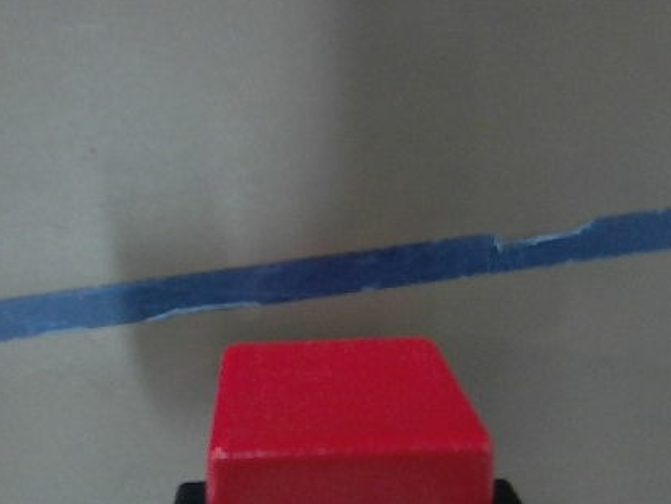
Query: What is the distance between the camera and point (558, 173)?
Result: 6.9in
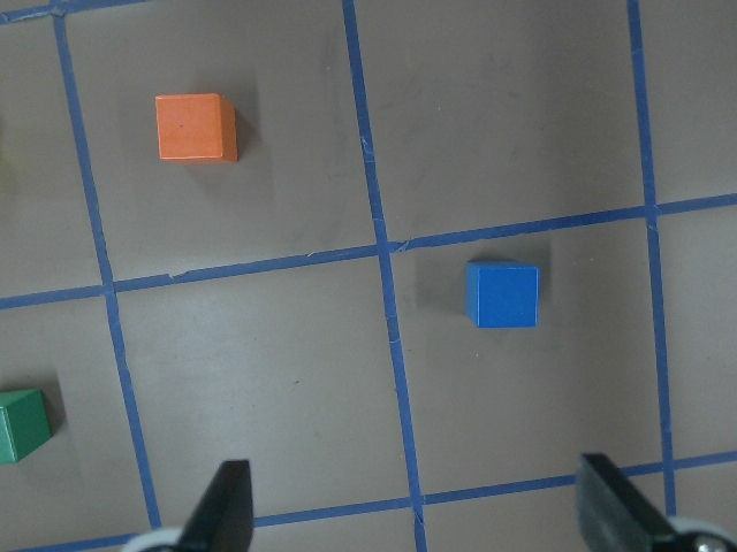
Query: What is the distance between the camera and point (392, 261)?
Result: 18.5in
